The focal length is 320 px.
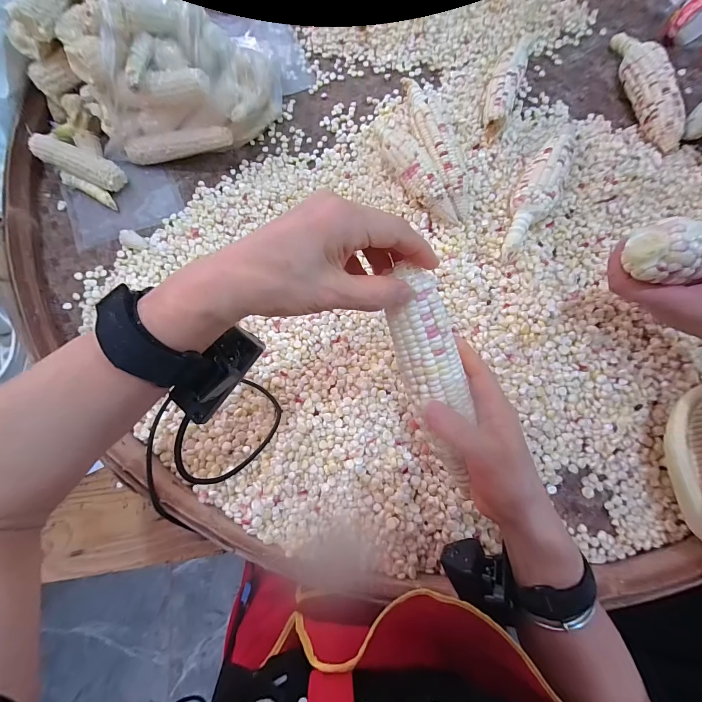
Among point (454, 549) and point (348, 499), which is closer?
point (454, 549)

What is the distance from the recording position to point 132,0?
1.291ft

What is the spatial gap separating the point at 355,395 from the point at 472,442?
0.576 feet

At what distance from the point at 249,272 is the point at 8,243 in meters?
0.47

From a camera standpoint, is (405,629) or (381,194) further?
(381,194)

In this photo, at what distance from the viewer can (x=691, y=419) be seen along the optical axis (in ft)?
1.01

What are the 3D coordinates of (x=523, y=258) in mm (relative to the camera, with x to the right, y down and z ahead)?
(215, -116, 404)

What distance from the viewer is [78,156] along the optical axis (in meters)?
0.46

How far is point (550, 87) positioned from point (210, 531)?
77.9 centimetres

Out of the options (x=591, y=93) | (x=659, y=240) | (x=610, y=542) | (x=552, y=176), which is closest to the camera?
(x=659, y=240)

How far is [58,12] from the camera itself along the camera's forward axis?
0.40 metres

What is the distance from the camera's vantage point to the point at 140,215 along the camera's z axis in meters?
0.48

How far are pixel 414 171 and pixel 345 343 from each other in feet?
0.76

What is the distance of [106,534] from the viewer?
39.4 cm

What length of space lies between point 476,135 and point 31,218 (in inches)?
25.23

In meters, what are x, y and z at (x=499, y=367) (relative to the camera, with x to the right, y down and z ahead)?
(0.168, 0.019, 0.367)

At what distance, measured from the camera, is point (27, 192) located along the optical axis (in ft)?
1.50

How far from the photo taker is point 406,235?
182mm

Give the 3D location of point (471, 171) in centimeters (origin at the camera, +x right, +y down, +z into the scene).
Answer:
(16.7, -24.9, 44.9)

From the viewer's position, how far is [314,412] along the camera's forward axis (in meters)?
0.38

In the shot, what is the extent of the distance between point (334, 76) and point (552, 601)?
0.74 metres

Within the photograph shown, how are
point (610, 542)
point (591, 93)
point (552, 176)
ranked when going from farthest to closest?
point (591, 93), point (552, 176), point (610, 542)
